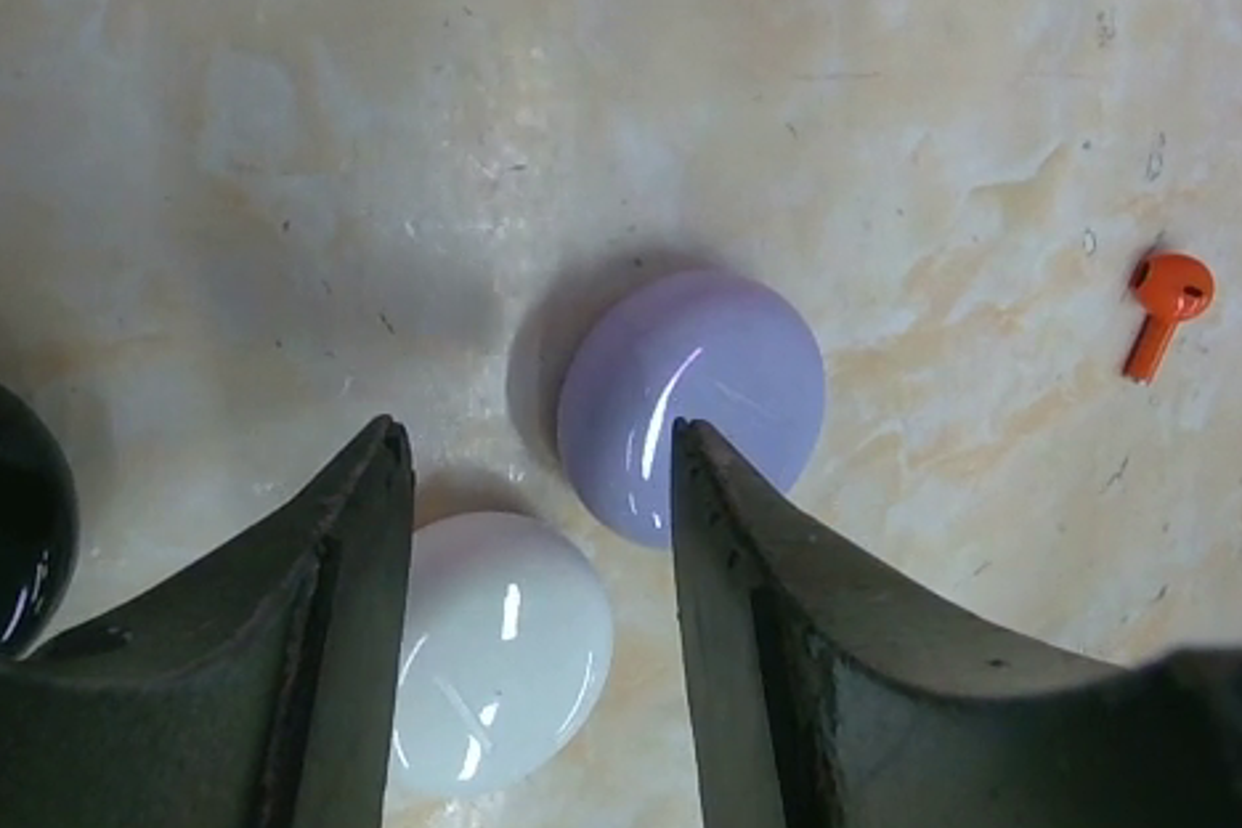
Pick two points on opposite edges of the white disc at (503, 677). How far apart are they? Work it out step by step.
Real size ≈ 4.6 cm
Endpoints: (492, 790), (520, 515)
Apparent size = √((520 - 492)² + (790 - 515)²) = 276 px
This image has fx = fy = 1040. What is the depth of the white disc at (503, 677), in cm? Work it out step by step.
Depth = focal length × real size / apparent size = 1040 × 4.6 / 276 = 17.3 cm
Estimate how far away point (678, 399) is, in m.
0.166
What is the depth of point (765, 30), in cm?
17.7
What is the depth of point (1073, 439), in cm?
24.9
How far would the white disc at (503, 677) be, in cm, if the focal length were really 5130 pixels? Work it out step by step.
Depth = focal length × real size / apparent size = 5130 × 4.6 / 276 = 85.5 cm
